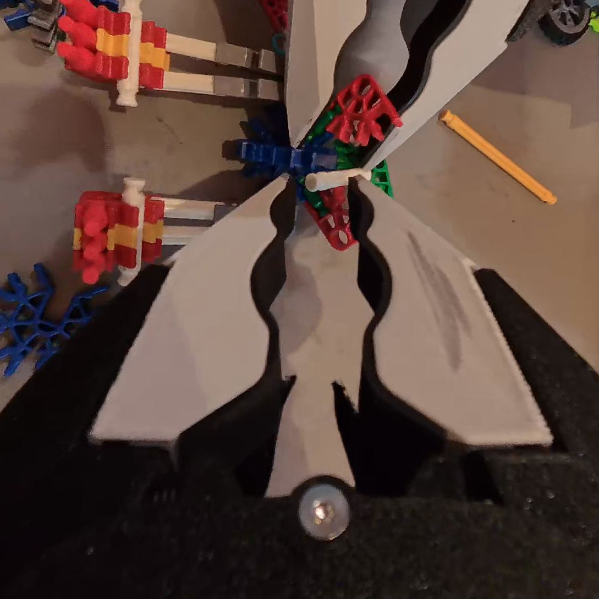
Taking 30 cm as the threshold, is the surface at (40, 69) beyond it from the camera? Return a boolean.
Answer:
false
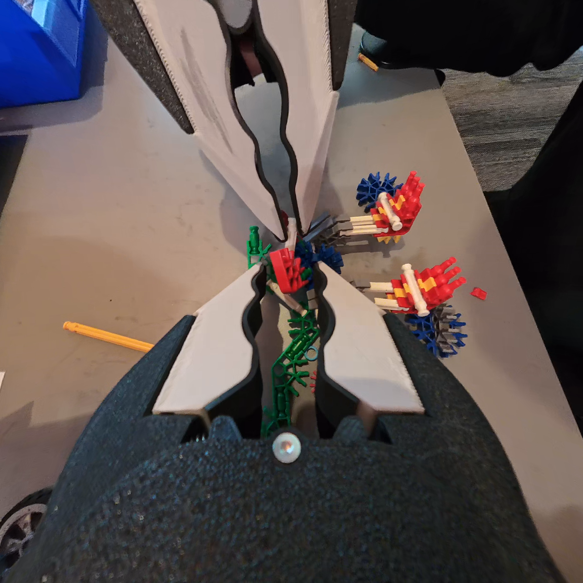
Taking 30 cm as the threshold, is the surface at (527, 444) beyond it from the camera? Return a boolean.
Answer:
false
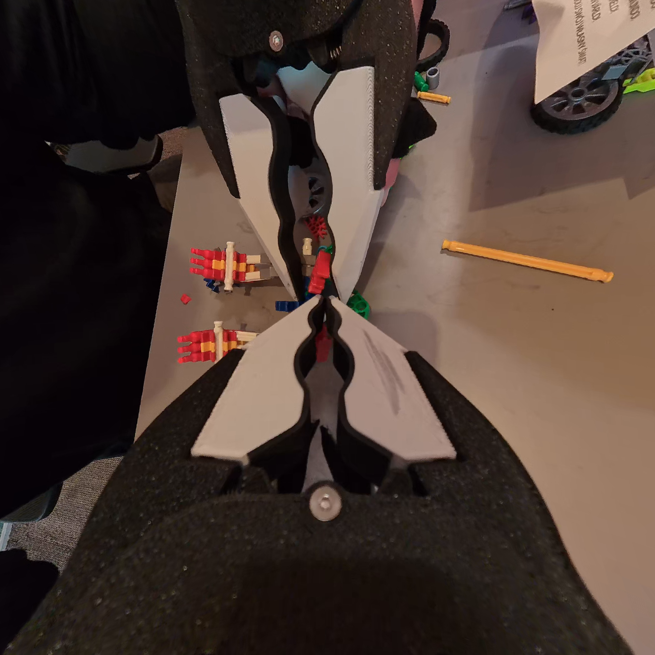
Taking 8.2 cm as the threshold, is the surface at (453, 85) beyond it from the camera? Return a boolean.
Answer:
true
